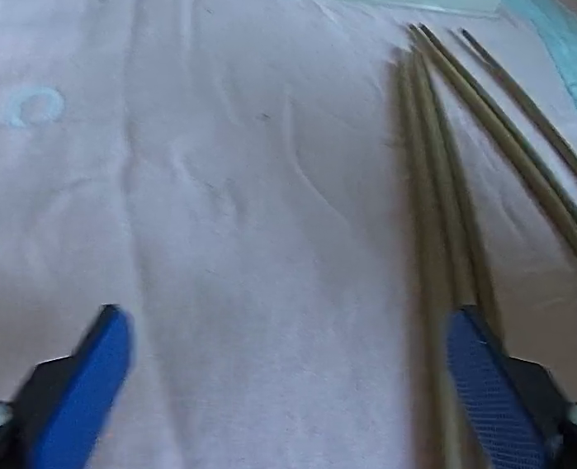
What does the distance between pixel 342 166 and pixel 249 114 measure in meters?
0.048

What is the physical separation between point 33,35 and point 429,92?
0.698 ft

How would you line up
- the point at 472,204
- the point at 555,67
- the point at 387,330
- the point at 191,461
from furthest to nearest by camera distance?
1. the point at 555,67
2. the point at 472,204
3. the point at 387,330
4. the point at 191,461

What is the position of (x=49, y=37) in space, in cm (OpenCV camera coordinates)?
(-12.5, -9.9, 22.9)

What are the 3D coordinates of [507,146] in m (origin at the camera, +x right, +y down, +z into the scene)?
(0.113, -0.043, 0.243)

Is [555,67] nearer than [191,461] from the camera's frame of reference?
No

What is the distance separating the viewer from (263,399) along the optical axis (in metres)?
0.147

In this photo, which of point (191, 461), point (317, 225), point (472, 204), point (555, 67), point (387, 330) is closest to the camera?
point (191, 461)

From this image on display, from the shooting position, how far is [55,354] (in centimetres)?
14.0

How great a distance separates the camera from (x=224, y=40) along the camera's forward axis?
254 mm

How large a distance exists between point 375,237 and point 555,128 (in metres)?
0.163

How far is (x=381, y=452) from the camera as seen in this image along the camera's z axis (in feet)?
0.469

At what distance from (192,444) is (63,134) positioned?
0.133m

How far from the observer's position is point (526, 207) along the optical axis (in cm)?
22.0

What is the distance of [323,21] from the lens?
0.287 metres

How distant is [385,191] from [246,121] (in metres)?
0.068

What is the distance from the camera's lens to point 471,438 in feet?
0.491

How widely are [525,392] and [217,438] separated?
9.0 centimetres

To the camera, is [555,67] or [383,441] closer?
[383,441]

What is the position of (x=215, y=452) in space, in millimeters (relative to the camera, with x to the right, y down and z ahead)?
(-20, 62, 135)

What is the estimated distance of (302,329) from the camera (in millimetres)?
164

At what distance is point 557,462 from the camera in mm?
66

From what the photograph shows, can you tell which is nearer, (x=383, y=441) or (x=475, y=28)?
(x=383, y=441)
